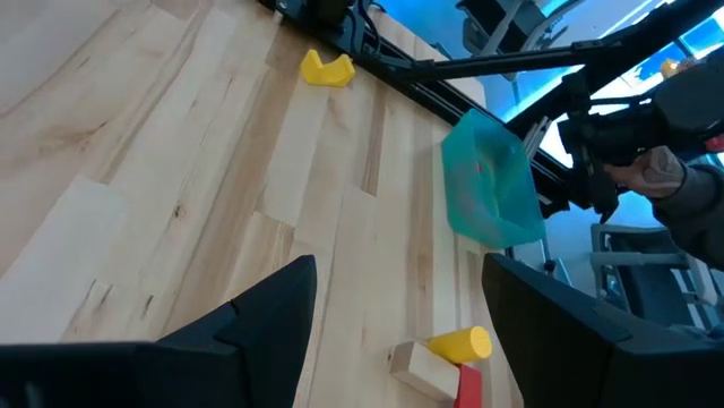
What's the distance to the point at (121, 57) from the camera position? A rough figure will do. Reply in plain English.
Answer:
From the viewpoint of this photo, the point at (121, 57) is 33 cm away.
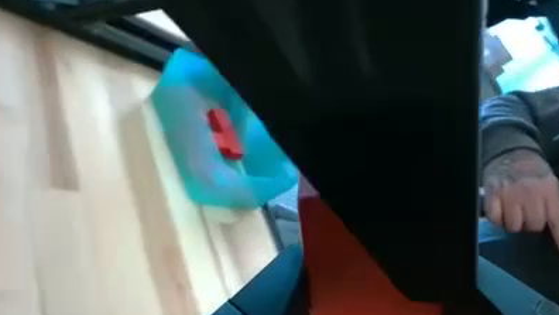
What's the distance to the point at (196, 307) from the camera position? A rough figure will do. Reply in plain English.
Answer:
From the viewpoint of this photo, the point at (196, 307) is 42 cm away.
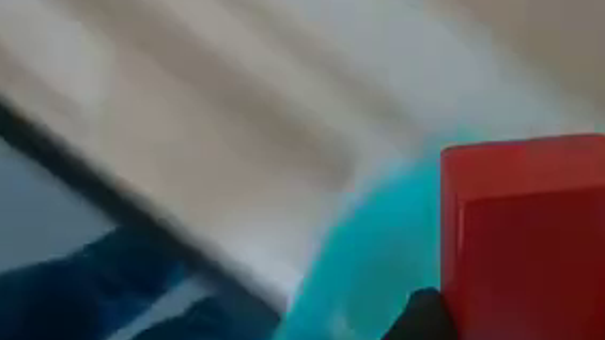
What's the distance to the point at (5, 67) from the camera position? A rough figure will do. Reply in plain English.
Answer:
From the viewpoint of this photo, the point at (5, 67) is 31 cm away.
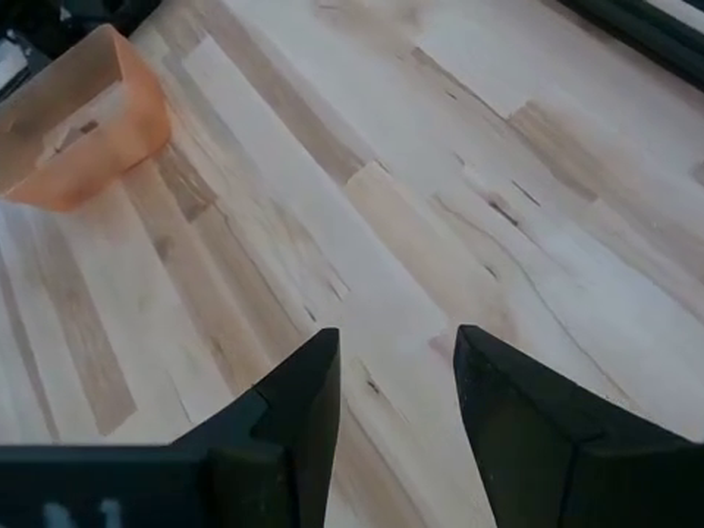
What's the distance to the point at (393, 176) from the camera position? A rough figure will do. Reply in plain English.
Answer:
From the viewpoint of this photo, the point at (393, 176) is 39 cm away.
